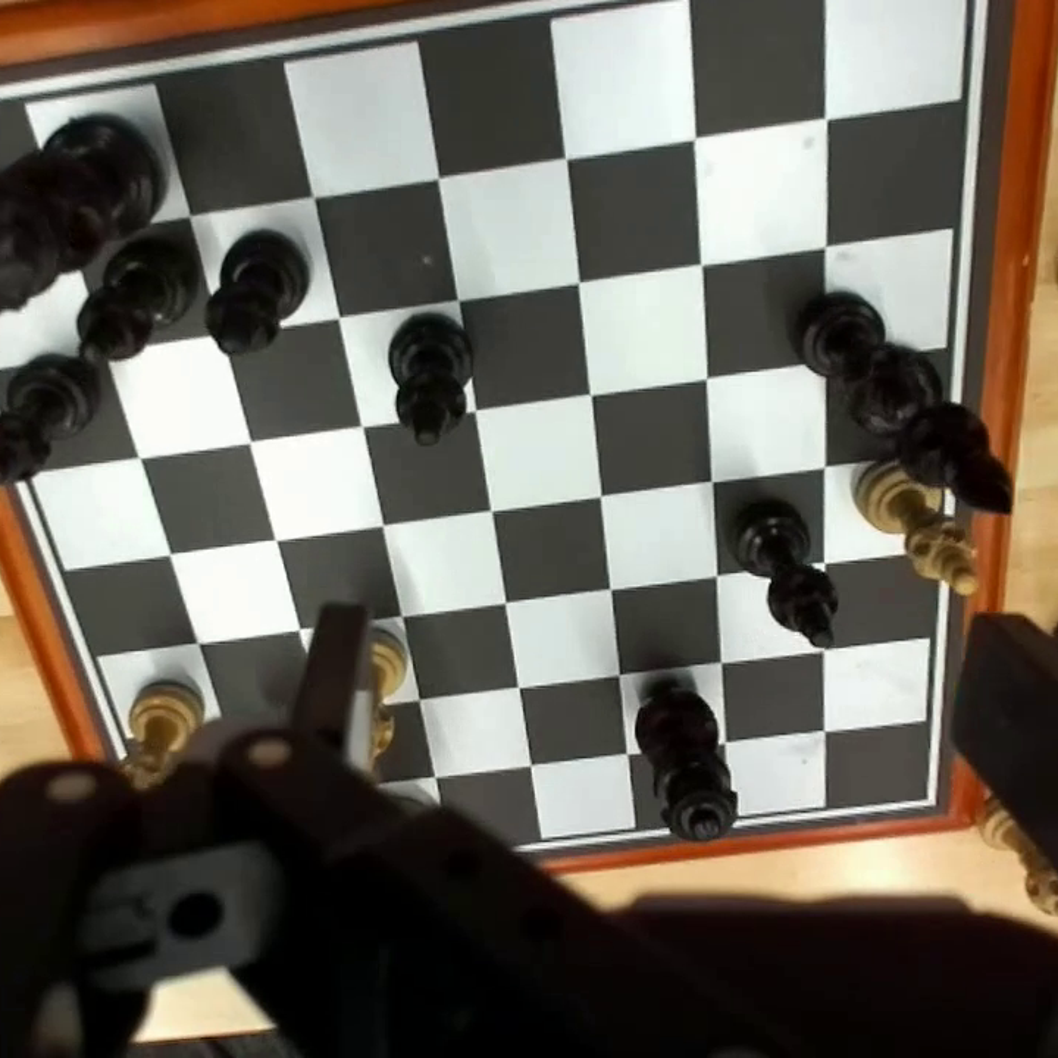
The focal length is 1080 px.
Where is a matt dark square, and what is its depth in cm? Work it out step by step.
Location: (631, 188)
Edges: (575, 221), (697, 203)
Apparent size = √((697 - 575)² + (221 - 203)²) = 123 px
Actual size ≈ 3.9 cm
Depth = focal length · actual size / apparent size = 1080 · 3.9 / 123 = 34.2 cm
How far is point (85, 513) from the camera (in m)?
0.386
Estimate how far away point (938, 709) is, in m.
0.432
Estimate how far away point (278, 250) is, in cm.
33.6
